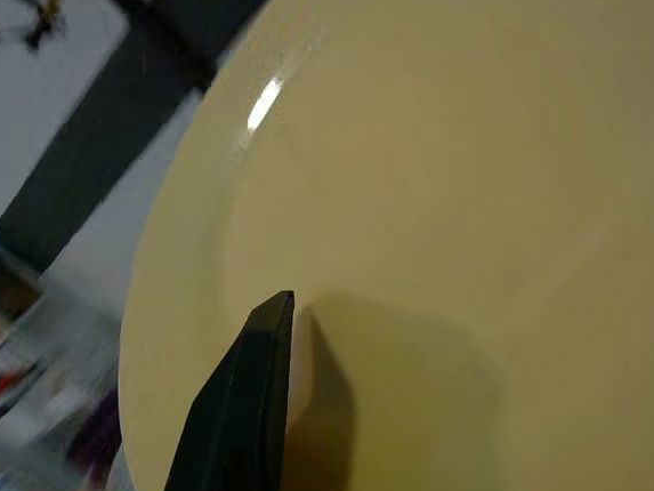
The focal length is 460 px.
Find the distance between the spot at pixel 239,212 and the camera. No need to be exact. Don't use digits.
six inches
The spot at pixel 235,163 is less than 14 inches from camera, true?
yep
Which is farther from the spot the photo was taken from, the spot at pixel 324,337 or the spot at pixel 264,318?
the spot at pixel 324,337
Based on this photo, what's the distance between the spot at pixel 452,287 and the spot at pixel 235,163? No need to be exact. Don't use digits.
four inches
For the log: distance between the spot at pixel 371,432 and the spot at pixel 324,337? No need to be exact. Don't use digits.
one inch
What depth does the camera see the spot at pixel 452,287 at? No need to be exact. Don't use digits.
four inches
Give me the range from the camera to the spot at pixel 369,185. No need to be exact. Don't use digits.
five inches
